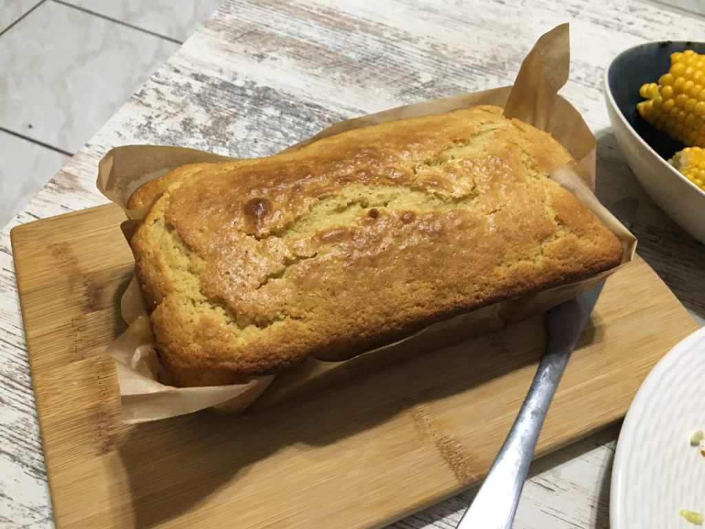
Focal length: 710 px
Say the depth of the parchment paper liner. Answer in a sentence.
In this image, the depth of the parchment paper liner is roughly 14.3 inches.
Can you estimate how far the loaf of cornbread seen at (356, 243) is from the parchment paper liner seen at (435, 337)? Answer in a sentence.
The segment joining the parchment paper liner seen at (435, 337) and the loaf of cornbread seen at (356, 243) has a length of 2.7 inches.
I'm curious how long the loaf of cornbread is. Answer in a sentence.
Taking its longest dimension, the loaf of cornbread measures about 8.5 inches.
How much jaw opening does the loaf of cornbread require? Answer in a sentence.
The breadth of the loaf of cornbread is about 4.1 inches.
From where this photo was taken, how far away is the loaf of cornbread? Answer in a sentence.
The z-distance from the camera to the loaf of cornbread is 13.3 inches.
